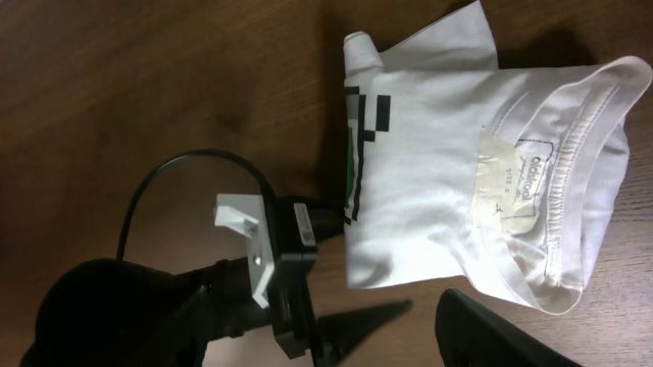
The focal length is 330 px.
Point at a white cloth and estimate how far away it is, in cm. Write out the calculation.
Location: (491, 146)
Edge pixels: (352, 136), (624, 172)
Size in pixels = √((624 − 352)² + (172 − 136)²) = 274 px
Real size ≈ 19.8 cm
Depth = focal length × real size / size in pixels = 330 × 19.8 / 274 = 23.8 cm
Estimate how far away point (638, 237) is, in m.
0.268
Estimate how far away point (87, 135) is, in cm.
40.6
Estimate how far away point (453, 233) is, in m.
0.258
